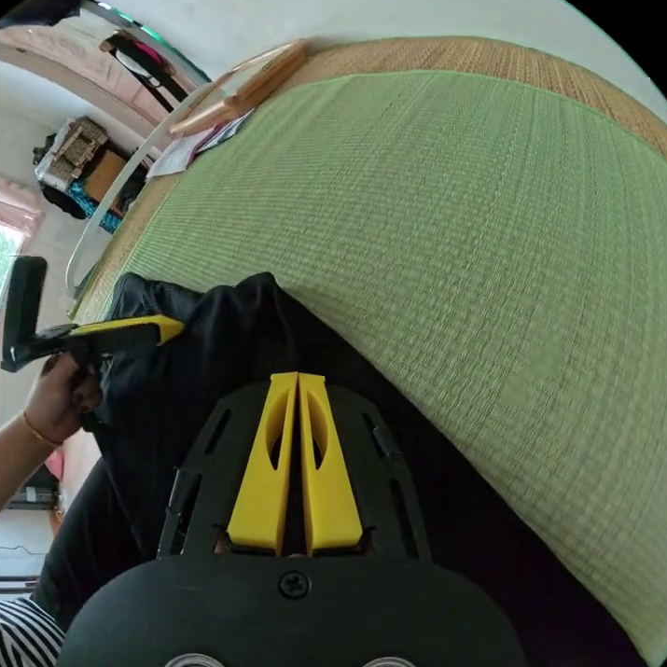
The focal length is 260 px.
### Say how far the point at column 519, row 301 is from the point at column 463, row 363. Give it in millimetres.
Approximately 85 millimeters

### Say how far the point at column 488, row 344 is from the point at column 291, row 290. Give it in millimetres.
Approximately 234 millimeters

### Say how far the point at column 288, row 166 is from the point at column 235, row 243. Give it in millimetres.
Approximately 183 millimeters

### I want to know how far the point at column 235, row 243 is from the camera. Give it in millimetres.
Approximately 428 millimeters

